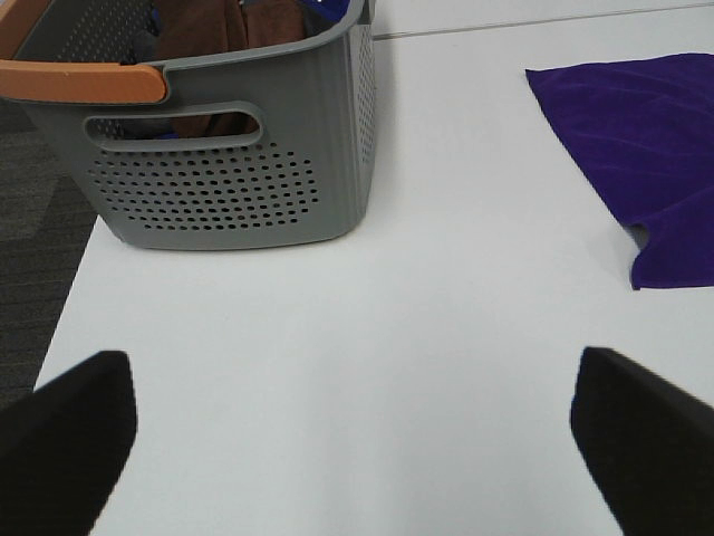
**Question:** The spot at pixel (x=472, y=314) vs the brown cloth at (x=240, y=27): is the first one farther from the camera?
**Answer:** Nope.

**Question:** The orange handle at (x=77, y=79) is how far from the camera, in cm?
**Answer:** Looks like 34.5 centimeters.

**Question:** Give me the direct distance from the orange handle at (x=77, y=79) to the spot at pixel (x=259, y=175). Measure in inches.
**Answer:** Straight line: 5.2 inches.

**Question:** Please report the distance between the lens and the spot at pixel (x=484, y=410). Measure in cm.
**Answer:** Roughly 37.2 centimeters.

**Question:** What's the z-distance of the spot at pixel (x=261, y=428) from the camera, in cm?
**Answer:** 38.0 centimeters from the camera.

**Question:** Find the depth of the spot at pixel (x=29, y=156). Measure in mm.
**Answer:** 1763 millimeters from the camera.

